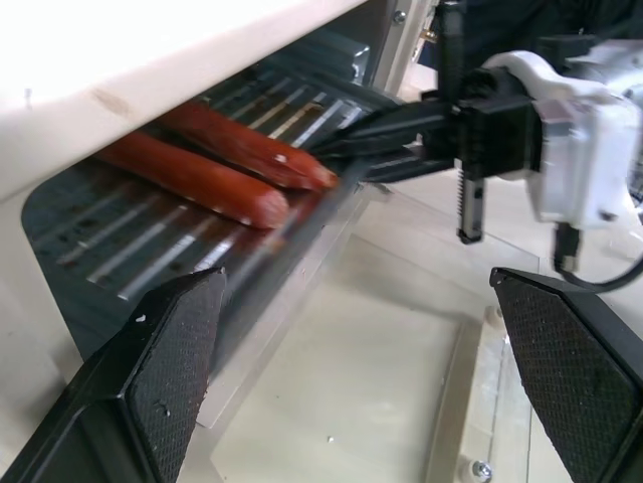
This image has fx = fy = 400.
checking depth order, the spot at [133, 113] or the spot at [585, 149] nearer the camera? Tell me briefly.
Looks like the spot at [133, 113].
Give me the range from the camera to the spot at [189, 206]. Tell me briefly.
It's roughly 0.164 m from the lens.
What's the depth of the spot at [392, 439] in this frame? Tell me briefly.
Looks like 0.208 m.
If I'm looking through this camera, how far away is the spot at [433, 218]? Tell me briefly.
0.339 m, roughly.
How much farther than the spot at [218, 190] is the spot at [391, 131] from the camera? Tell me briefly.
Close to 0.026 m.
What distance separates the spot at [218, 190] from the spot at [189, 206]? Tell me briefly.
They're about 0.017 m apart.
